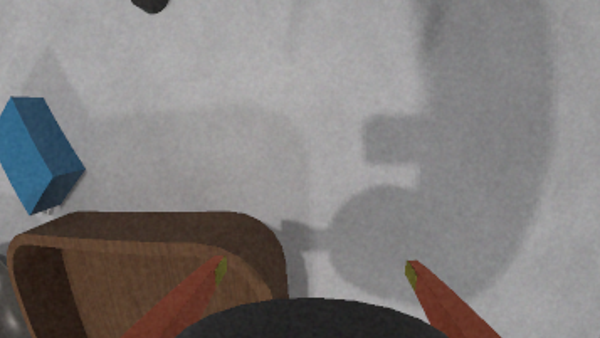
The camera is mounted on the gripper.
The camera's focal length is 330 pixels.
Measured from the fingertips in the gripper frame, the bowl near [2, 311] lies 0.353 m to the left, 0.123 m down and 0.067 m forward.
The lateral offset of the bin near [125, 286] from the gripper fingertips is 0.156 m to the left.
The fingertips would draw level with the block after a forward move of 0.045 m.
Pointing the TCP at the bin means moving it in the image down.
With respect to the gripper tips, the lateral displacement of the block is 0.197 m to the left.
